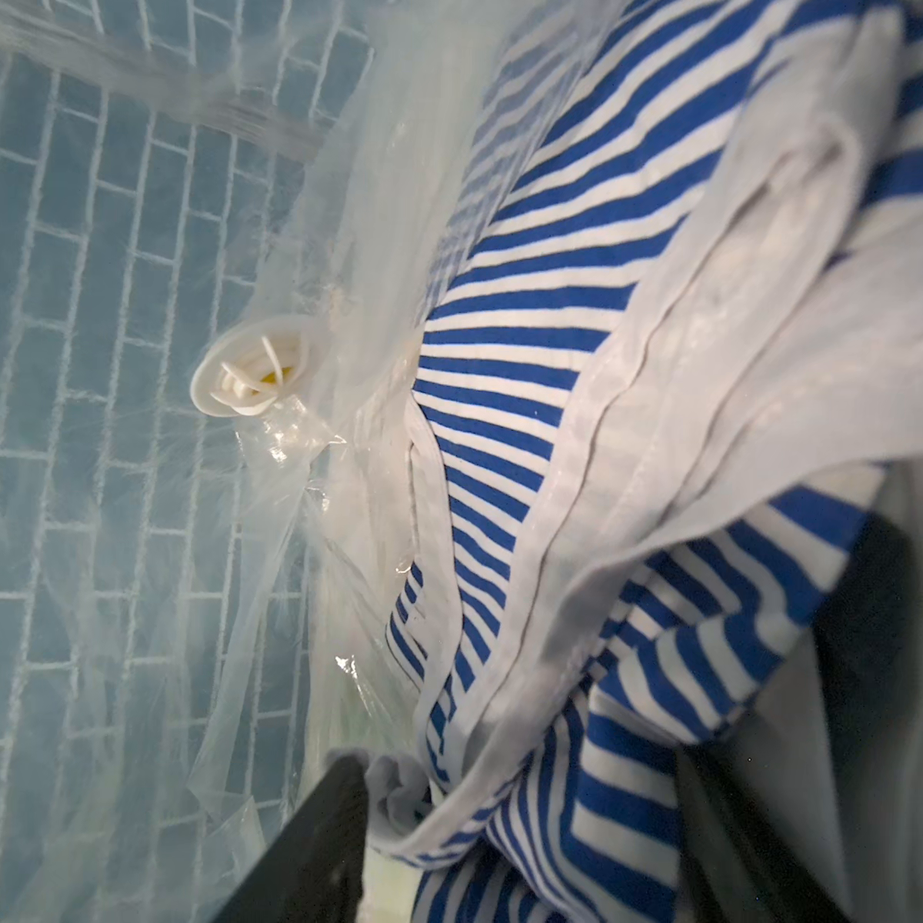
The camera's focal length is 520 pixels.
In which direction and by how much should the end effector translate sideways to align with the cloth near x=641, y=286?
a: 2.2 cm right
b: 2.2 cm left
-> a
How far must the end effector move forward until its tips are level with the cloth near x=641, y=286?
a: 1.0 cm
b: 1.5 cm
c: 2.3 cm
d: 3.5 cm
-> d
In the gripper's frame, what's the up/down move from the current aim to the cloth near x=641, y=286?
a: 7.4 cm down
b: 7.4 cm up
-> b
